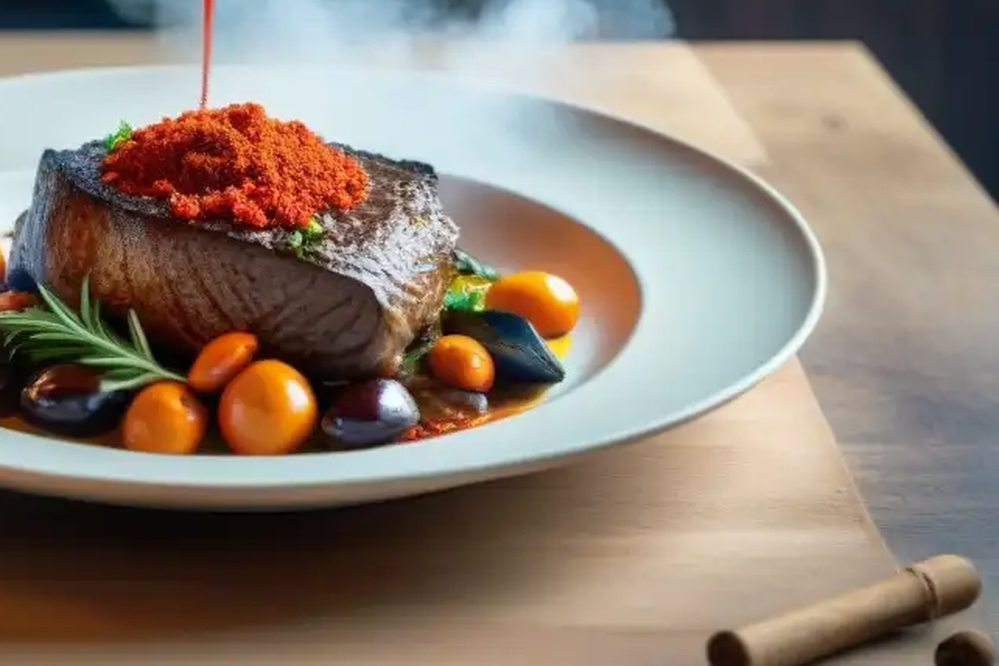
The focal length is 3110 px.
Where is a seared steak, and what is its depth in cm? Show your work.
Pixel: (249, 266)
Edge pixels: (16, 237), (444, 288)
Apparent size = sqrt((444 - 16)^2 + (288 - 237)^2) = 431 px
True size: about 11.4 cm
Depth = focal length * true size / apparent size = 3110 * 11.4 / 431 = 82.3 cm
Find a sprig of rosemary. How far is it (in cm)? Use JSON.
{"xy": [81, 340], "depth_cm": 78.8}
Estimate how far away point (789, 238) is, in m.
0.837
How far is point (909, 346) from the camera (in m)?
0.846
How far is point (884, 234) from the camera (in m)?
0.934
